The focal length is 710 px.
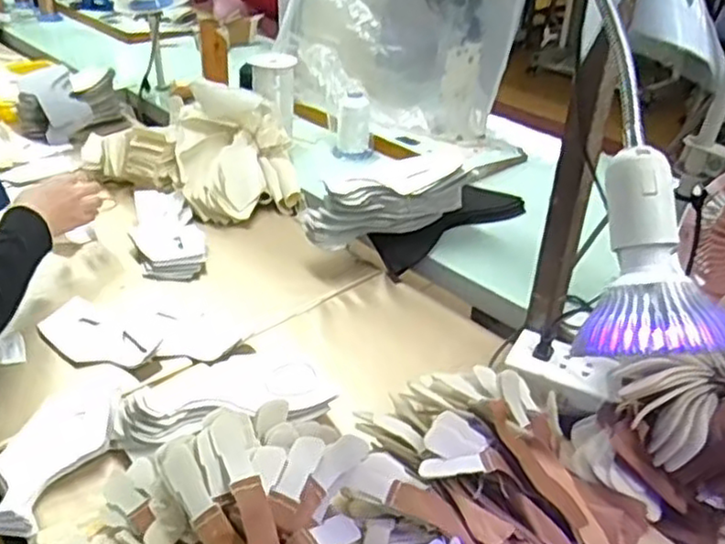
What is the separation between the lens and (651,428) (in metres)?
0.631

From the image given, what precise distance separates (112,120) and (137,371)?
2.588ft

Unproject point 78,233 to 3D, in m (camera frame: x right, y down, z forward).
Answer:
(-0.406, -0.055, 1.005)

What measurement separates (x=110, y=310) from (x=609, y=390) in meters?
0.588

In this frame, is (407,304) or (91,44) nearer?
(407,304)

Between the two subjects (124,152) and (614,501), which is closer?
(614,501)

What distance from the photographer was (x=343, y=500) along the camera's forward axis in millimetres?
617

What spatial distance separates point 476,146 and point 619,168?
0.899 metres

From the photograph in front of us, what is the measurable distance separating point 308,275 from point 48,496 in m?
0.438

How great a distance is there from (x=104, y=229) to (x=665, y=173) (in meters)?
0.847

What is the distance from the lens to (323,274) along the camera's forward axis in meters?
0.973

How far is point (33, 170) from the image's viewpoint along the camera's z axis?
119.7cm

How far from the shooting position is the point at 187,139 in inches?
44.00

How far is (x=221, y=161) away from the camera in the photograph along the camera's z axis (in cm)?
108.6

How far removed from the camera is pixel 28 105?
1.277 meters

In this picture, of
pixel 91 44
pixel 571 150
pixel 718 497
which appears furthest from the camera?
pixel 91 44

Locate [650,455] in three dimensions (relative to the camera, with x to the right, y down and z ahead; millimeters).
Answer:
(253, 161, 629)

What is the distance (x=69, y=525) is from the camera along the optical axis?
61.1 cm

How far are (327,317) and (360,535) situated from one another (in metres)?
0.345

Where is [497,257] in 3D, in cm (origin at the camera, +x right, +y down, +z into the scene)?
(18.5, -1.9, 97.9)

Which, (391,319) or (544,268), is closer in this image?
(544,268)

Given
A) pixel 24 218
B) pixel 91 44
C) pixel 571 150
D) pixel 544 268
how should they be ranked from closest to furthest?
pixel 571 150 < pixel 544 268 < pixel 24 218 < pixel 91 44

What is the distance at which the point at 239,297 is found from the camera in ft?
3.004
